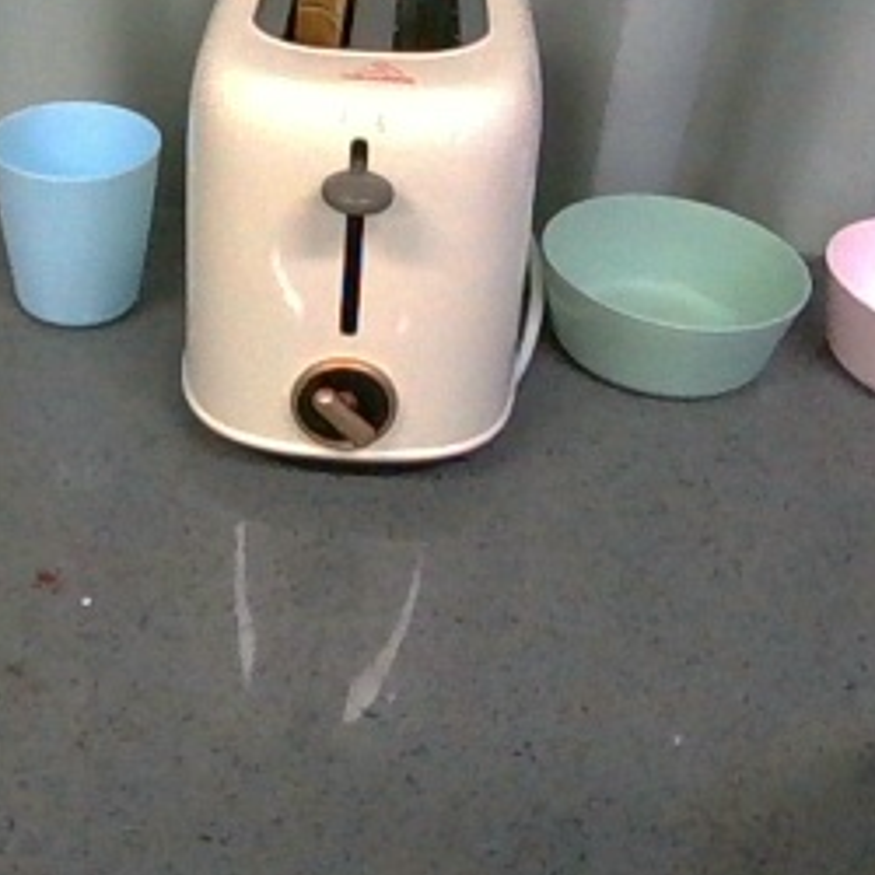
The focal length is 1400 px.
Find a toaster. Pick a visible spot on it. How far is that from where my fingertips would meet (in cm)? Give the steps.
Where the fingertips would meet: at (387, 602), depth ~ 10.2 cm
Toaster: at (362, 173), depth ~ 46.1 cm
Ahead = object depth - fingertip depth = 46.1 - 10.2 = 35.9 cm
Right of the fingertips ~ 2.3 cm
Down from the fingertips ~ -6.6 cm
Straight-line distance = sqrt(ahead**2 + right**2 + down**2) = sqrt(35.9**2 + 2.3**2 + (-6.6)**2) = 36.6 cm
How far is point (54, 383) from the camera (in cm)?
60.8
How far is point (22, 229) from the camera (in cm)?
61.5
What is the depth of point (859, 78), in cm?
66.2
